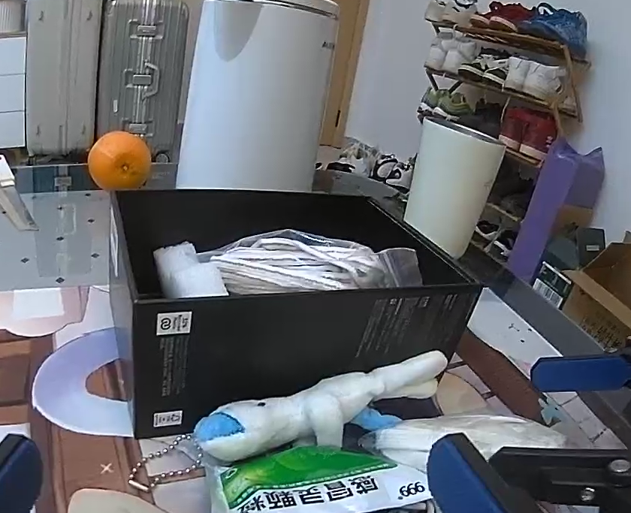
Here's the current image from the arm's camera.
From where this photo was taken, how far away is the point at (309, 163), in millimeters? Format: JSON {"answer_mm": 469}
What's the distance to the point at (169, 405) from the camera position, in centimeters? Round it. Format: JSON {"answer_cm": 18}
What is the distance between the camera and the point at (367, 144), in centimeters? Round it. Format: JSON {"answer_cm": 263}
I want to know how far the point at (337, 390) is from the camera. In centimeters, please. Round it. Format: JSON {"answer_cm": 19}
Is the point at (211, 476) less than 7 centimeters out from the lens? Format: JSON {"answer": false}
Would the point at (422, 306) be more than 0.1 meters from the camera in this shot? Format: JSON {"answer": true}
